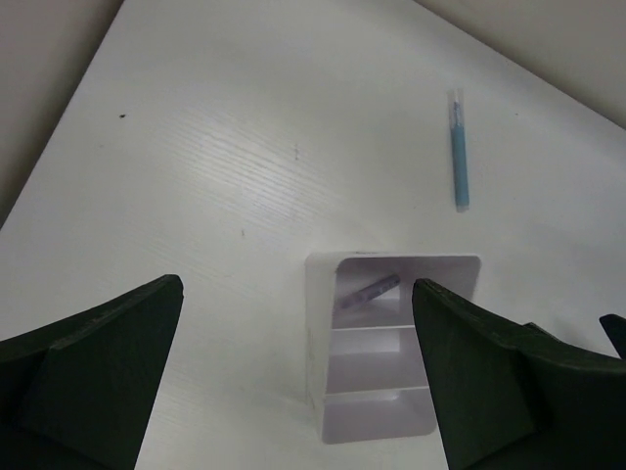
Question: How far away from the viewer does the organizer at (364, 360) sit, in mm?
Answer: Approximately 350 mm.

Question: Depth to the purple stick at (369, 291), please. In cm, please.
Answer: Approximately 33 cm.

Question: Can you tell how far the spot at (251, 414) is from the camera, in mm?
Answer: Approximately 342 mm.

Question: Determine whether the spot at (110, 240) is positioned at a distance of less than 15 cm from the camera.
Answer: Nope.

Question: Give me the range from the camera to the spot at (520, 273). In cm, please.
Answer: Approximately 38 cm.

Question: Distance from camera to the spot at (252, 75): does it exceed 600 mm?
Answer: Nope.

